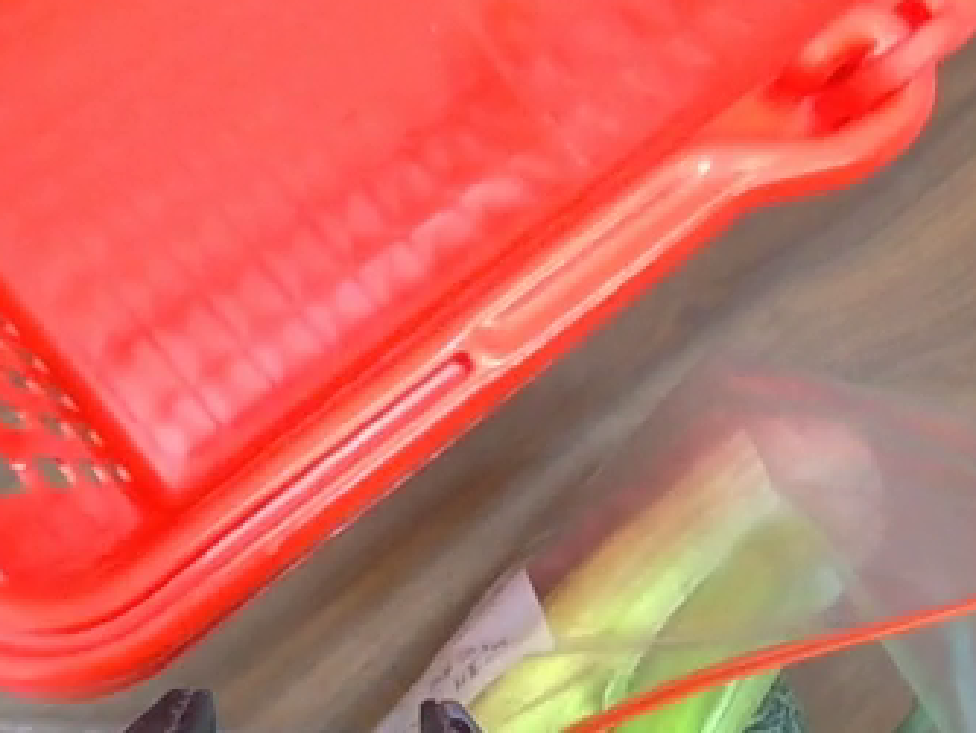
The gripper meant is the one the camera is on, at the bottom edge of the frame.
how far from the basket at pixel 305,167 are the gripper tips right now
about 27.9 cm

